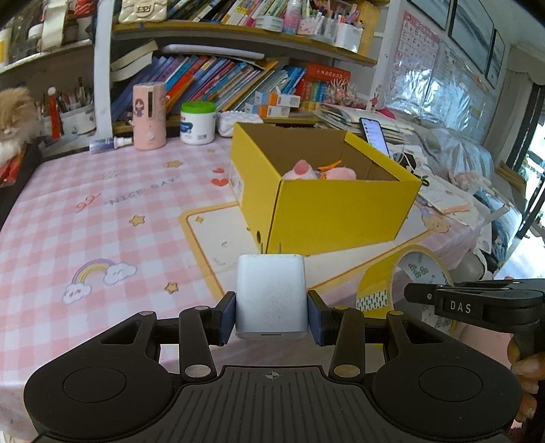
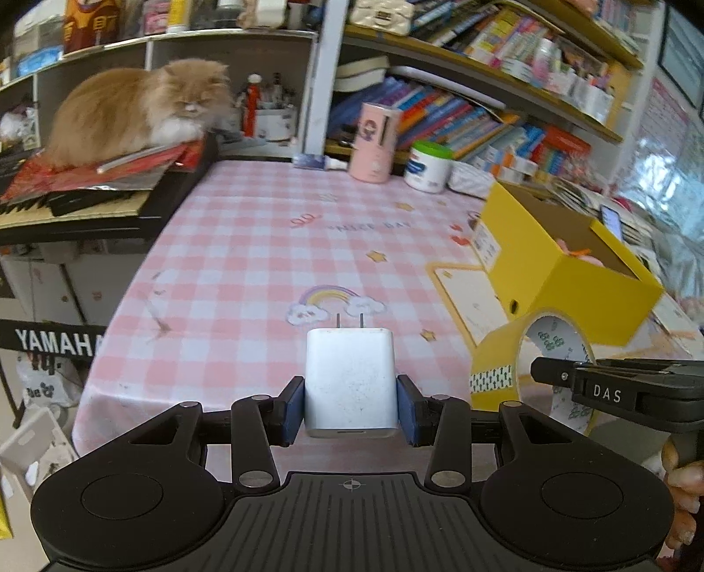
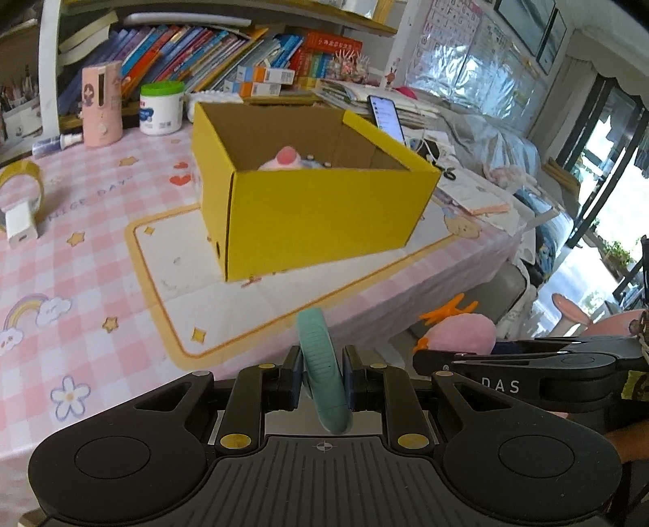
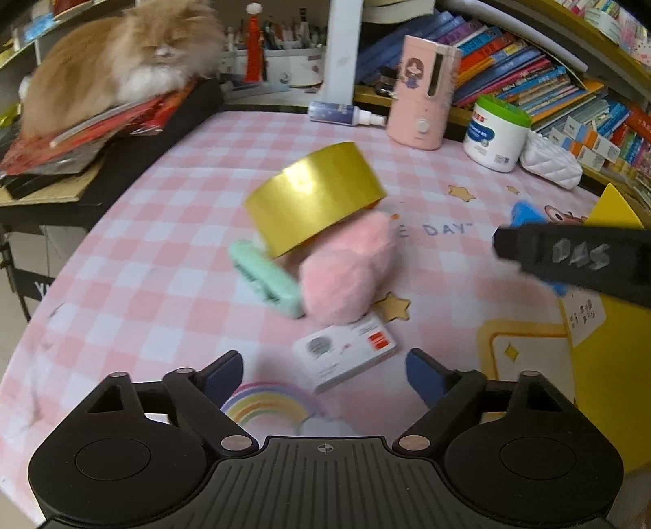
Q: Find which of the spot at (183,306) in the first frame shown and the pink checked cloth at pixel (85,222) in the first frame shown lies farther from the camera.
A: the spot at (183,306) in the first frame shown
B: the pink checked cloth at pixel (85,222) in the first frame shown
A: B: the pink checked cloth at pixel (85,222) in the first frame shown
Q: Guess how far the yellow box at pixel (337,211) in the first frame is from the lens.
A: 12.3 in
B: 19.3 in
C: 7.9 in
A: A: 12.3 in
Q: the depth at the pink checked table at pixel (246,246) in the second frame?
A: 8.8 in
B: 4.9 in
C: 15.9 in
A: C: 15.9 in
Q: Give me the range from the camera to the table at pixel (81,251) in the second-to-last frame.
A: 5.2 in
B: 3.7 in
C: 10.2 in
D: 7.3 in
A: C: 10.2 in
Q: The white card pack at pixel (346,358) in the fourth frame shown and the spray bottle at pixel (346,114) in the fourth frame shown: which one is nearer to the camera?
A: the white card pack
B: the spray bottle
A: A: the white card pack
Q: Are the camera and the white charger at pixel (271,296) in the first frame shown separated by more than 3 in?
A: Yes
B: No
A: A: Yes
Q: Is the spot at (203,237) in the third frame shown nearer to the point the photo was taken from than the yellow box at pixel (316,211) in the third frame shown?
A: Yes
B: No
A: B: No
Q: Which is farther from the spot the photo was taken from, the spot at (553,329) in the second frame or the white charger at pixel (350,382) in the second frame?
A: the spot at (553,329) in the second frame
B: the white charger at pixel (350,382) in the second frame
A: A: the spot at (553,329) in the second frame
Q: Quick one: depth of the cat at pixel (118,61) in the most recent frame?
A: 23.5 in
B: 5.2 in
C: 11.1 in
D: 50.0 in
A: C: 11.1 in
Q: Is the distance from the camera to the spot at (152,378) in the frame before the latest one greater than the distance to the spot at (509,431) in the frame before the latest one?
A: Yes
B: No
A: A: Yes
